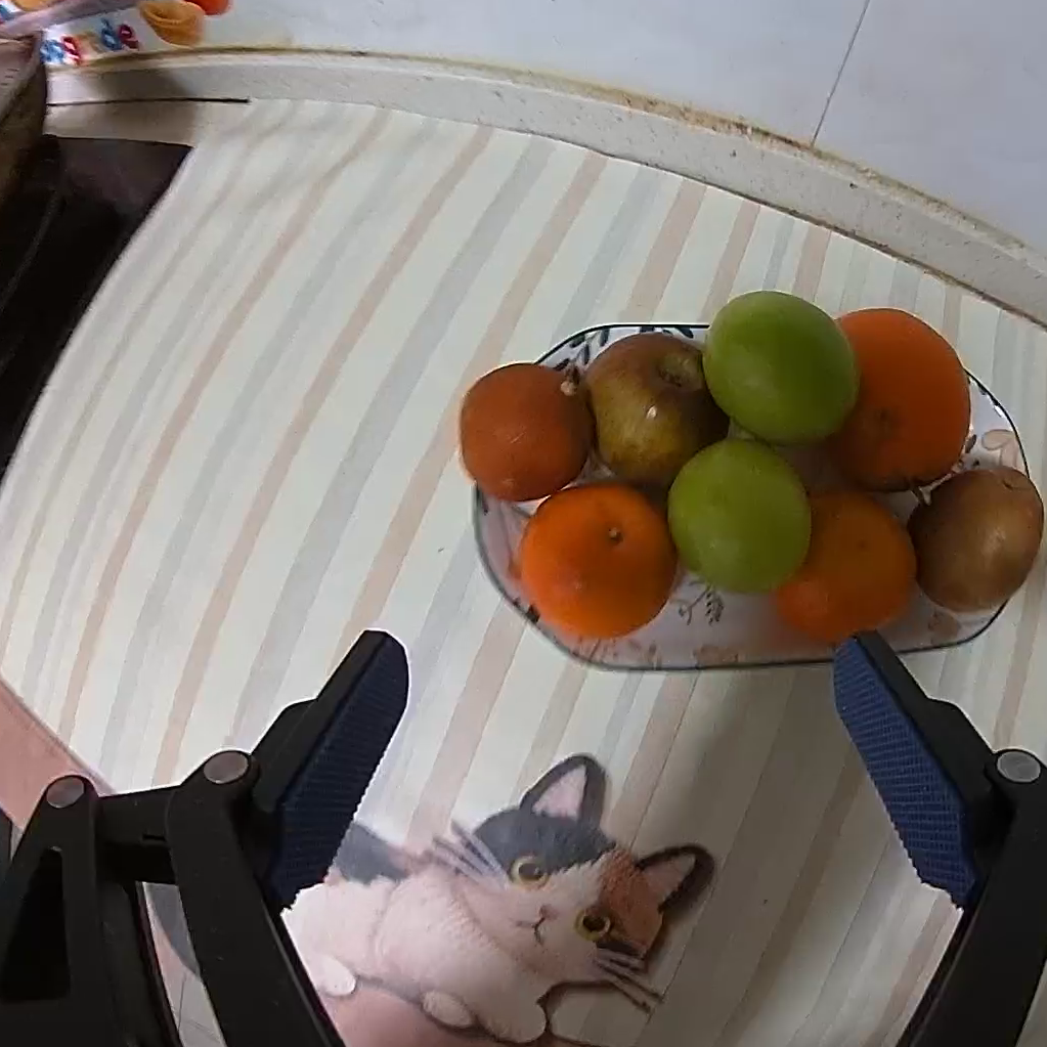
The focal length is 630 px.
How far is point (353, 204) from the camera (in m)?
0.346
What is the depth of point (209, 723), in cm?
24.8
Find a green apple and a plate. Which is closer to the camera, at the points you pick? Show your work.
Green apple: at (741, 515), depth ≈ 21.3 cm
Plate: at (706, 626), depth ≈ 26.5 cm
Depths: 21.3 < 26.5
Closer: green apple
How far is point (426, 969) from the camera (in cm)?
21.7
